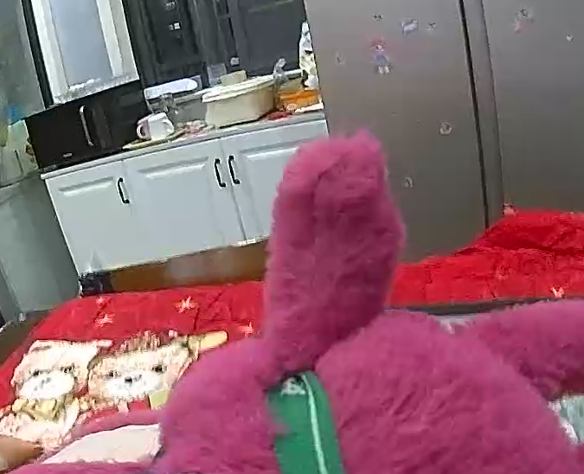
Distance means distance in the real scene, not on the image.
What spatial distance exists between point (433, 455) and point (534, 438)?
0.064 ft

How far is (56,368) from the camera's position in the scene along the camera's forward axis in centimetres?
60.2

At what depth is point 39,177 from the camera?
233.5 centimetres

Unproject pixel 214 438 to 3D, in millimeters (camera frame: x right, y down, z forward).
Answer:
(-15, 37, 92)

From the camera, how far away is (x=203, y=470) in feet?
0.286

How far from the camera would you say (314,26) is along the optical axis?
4.203 feet

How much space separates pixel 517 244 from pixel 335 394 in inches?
22.69

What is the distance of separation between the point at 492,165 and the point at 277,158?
2.679ft

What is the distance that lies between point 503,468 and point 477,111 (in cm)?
130.8

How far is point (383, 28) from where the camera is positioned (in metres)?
1.240

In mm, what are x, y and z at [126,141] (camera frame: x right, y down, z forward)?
(-686, -399, 2108)

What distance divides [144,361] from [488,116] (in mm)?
1050

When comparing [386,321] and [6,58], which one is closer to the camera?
[386,321]

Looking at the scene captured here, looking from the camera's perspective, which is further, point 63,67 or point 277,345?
point 63,67

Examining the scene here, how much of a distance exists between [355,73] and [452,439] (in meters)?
1.307

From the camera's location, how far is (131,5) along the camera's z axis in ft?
7.469

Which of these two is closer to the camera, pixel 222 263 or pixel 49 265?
pixel 222 263

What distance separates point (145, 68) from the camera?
2.386m

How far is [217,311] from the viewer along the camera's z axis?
650mm

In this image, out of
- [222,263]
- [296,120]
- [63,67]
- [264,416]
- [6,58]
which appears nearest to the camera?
[264,416]

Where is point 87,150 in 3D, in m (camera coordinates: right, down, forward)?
(-0.843, -0.361, 2.061)

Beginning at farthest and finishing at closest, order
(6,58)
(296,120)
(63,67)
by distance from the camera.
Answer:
(63,67) > (6,58) > (296,120)

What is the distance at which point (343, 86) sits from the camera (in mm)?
1328
